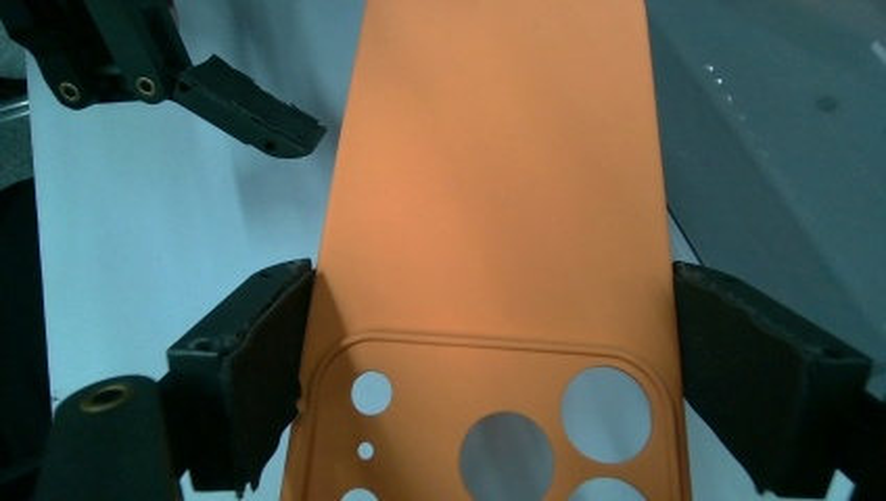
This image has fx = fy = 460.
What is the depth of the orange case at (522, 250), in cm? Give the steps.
Actual size ≈ 6.5 cm
Edge pixels: (320, 250), (667, 250)
Size in the image = 667 - 320 = 347 px
Distance = focal length × actual size / size in the image = 460 × 6.5 / 347 = 8.6 cm
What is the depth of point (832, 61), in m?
0.19
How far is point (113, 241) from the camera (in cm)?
18.2
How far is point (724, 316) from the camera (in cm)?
7.0
